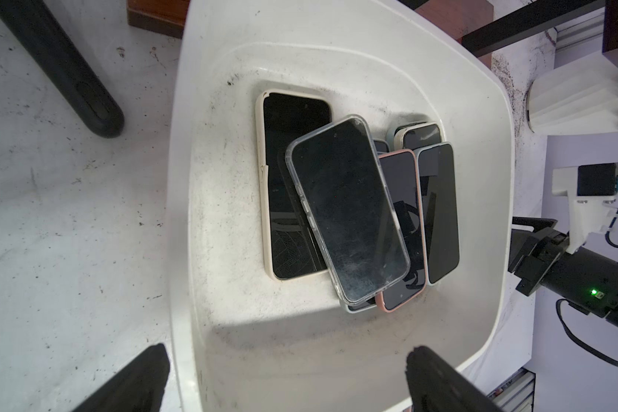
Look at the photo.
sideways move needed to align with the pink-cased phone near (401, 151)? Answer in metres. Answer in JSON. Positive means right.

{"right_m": 0.117}

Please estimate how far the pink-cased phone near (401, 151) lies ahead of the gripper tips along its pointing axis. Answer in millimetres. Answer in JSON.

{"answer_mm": 205}

